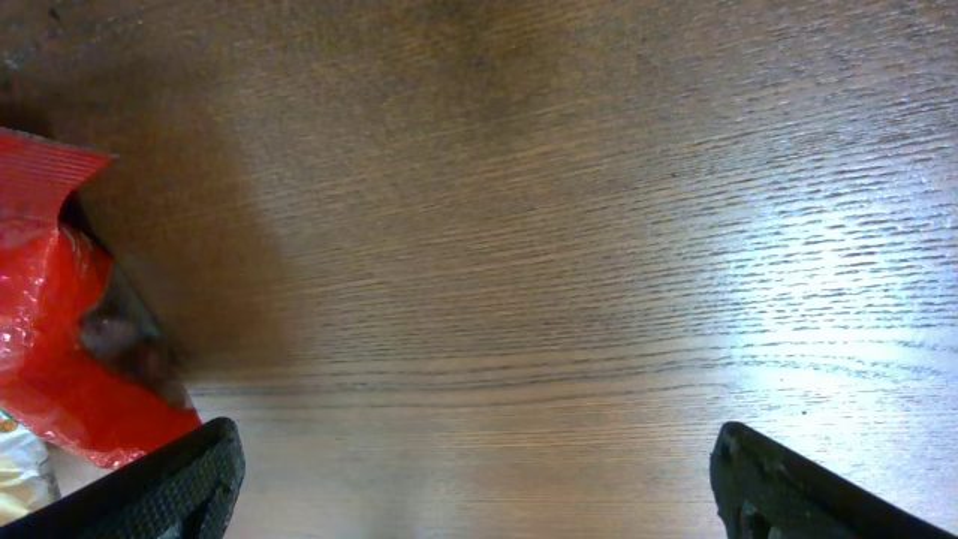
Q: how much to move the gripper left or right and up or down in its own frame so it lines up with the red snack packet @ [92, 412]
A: left 5.8 in, down 2.2 in
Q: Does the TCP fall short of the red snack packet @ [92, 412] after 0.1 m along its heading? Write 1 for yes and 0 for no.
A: 0
